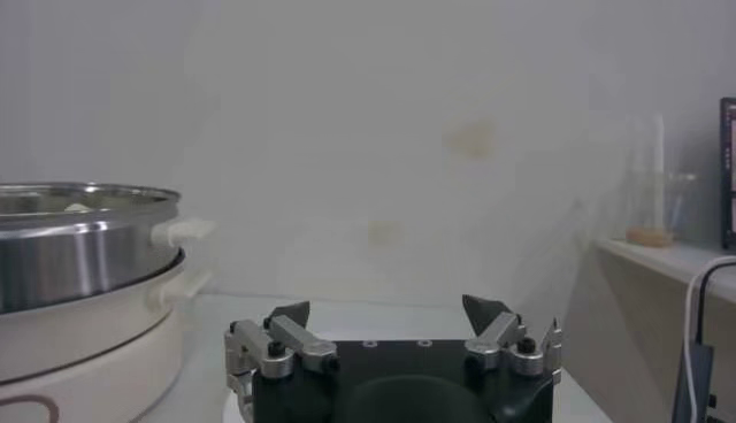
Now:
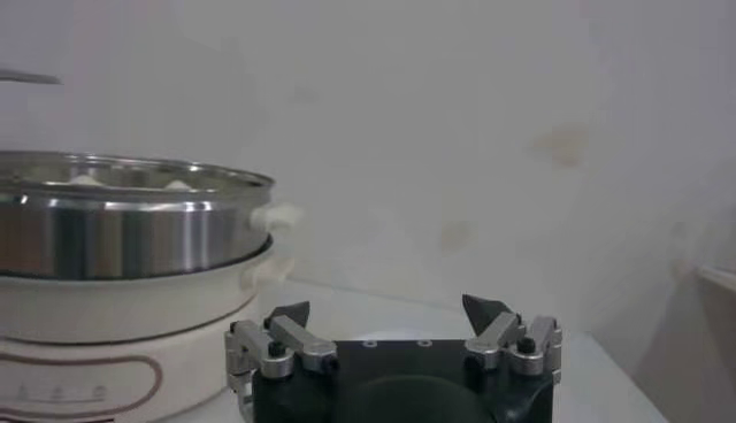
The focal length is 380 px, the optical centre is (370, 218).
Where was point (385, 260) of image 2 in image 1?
[316, 264]
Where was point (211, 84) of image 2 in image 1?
[115, 100]
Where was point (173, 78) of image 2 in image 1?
[71, 95]
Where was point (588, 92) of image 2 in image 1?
[487, 88]
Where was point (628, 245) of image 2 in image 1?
[537, 226]
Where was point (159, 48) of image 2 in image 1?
[51, 64]
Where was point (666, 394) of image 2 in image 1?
[582, 357]
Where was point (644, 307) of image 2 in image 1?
[556, 281]
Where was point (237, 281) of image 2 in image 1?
[142, 301]
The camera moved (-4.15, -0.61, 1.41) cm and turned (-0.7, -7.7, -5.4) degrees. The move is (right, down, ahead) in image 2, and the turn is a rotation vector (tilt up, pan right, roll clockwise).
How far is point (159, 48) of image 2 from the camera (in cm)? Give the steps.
Match in image 1: (51, 64)
Lens distortion: small
Corrected for the turn = (51, 64) rotated by (0.7, 7.7, 5.4) degrees = (142, 48)
Parallax in x = 142 − 159 = -17 px
Pixels from centre = 142 − 370 = -228 px
Depth = (focal length × move right − pixels from centre × move ahead) ÷ parallax = (380 × (-4.15) − (-228) × 1.41) ÷ (-17) = (-1577 − (-321.48)) ÷ (-17) = -1255.52 ÷ (-17) = 73.9 cm
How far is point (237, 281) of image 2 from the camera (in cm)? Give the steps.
Match in image 1: (142, 301)
Lens distortion: small
Corrected for the turn = (142, 301) rotated by (0.7, 7.7, 5.4) degrees = (201, 273)
Parallax in x = 201 − 237 = -36 px
Pixels from centre = 201 − 370 = -169 px
Depth = (focal length × move right − pixels from centre × move ahead) ÷ parallax = (380 × (-4.15) − (-169) × 1.41) ÷ (-36) = (-1577 − (-238.29)) ÷ (-36) = -1338.71 ÷ (-36) = 37.2 cm
